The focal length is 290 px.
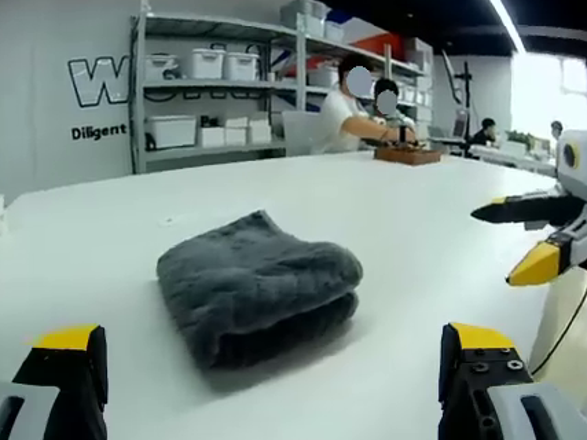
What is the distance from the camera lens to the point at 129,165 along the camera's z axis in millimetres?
2383

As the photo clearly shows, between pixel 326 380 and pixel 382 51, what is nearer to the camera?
pixel 326 380

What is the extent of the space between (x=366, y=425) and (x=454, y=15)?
5310mm

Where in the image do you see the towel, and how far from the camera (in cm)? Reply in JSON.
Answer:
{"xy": [253, 285], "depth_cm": 22.3}

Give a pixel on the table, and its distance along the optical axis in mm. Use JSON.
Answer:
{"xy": [374, 285], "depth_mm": 351}

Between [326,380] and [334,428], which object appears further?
[326,380]

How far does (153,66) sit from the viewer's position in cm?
183.9

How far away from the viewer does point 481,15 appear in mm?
3065

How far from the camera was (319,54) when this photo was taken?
10.564ft

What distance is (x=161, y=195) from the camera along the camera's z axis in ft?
2.38

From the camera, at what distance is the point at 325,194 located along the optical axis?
760 mm

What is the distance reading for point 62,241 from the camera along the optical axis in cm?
41.9

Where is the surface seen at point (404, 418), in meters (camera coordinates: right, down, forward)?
(0.086, 0.149, 0.168)

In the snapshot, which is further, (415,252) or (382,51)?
(382,51)

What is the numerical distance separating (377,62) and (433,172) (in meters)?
3.05

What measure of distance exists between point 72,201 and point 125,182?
0.812ft

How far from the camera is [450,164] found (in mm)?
1401

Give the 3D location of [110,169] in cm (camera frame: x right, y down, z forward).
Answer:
(-167.9, -44.5, 227.4)

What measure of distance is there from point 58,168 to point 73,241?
2302mm
